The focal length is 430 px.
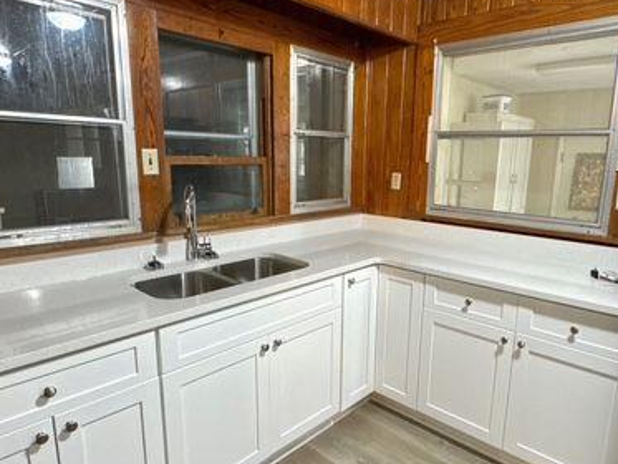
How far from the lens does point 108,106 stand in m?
1.72

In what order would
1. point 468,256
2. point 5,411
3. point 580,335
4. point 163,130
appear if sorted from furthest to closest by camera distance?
point 468,256
point 163,130
point 580,335
point 5,411

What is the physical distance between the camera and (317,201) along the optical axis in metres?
2.59

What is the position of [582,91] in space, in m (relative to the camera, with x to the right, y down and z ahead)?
(1.42, -0.72, 2.10)

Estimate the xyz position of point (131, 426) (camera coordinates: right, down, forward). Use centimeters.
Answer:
(-55, 62, 139)

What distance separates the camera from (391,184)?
2.70m

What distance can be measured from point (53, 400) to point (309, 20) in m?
2.02

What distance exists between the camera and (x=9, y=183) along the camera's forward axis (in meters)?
1.57

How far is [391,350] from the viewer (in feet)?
7.34

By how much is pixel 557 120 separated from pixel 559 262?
0.78 metres

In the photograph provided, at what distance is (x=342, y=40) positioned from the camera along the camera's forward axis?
8.26ft

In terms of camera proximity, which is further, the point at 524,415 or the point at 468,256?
the point at 468,256

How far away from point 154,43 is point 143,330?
1.13 metres

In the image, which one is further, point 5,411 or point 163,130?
point 163,130

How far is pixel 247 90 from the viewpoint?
7.34 ft

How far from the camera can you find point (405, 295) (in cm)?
214

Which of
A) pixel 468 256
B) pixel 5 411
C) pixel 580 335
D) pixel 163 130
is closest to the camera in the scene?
pixel 5 411

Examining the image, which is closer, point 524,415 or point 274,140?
point 524,415

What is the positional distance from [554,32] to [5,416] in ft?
8.36

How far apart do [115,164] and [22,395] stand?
91 centimetres

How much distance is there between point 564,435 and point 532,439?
140mm

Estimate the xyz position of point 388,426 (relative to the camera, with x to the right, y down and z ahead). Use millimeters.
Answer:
(430, 1030, 2210)

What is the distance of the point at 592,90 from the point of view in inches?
80.3
